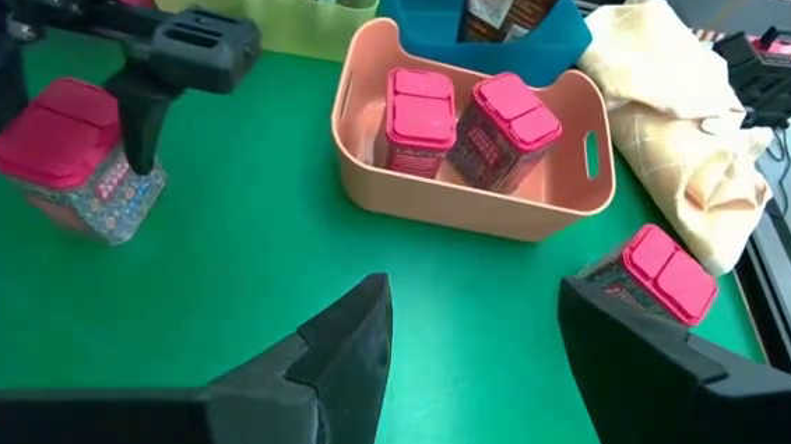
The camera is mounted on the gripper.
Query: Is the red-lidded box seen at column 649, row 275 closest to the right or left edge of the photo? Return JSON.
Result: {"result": "right"}
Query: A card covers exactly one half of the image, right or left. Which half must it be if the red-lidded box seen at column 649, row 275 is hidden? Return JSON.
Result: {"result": "right"}
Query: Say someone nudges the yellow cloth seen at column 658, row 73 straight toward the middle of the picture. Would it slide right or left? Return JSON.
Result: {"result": "left"}
